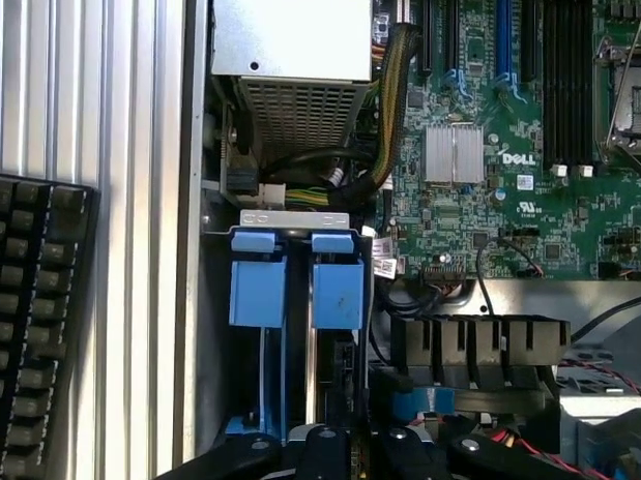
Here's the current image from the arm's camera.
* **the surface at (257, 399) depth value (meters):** 0.208
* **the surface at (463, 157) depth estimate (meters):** 0.298
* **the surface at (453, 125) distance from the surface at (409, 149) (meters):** 0.037
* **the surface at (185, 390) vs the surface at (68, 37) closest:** surface at (185, 390)
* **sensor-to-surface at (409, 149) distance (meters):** 0.306
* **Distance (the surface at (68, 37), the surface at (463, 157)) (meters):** 0.318
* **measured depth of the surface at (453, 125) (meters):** 0.304
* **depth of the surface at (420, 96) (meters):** 0.307
